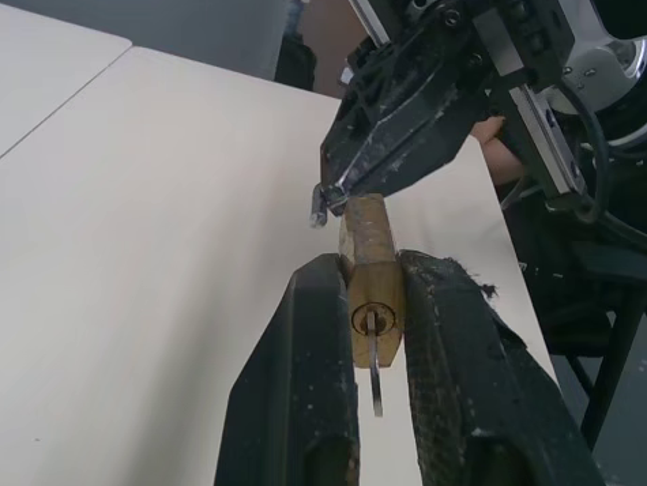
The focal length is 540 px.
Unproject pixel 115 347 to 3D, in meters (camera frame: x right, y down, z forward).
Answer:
(-0.100, 0.050, 0.258)

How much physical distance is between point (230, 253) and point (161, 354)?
3.39 inches

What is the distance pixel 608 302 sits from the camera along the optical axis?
2.820 feet

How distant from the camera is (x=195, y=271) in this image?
0.311 m

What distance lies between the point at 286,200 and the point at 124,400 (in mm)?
195

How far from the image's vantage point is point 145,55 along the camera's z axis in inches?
20.80

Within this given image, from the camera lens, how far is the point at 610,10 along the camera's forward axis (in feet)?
0.452

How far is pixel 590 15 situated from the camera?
14.0 centimetres

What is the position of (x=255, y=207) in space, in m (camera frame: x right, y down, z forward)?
(-0.048, -0.025, 0.377)

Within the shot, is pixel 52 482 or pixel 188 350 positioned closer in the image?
pixel 52 482

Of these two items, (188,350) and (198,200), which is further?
(198,200)

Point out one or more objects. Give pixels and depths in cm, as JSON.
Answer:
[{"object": "key", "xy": [373, 362], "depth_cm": 9.8}, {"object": "brass padlock", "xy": [368, 248], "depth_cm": 9.8}]

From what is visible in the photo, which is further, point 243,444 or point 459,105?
point 459,105

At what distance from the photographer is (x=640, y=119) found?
0.900 ft

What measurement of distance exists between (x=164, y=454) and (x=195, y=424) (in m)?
0.018

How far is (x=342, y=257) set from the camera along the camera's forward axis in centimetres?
10.4

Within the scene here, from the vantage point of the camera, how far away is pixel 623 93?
261 mm

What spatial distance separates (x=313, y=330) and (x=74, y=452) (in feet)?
0.622
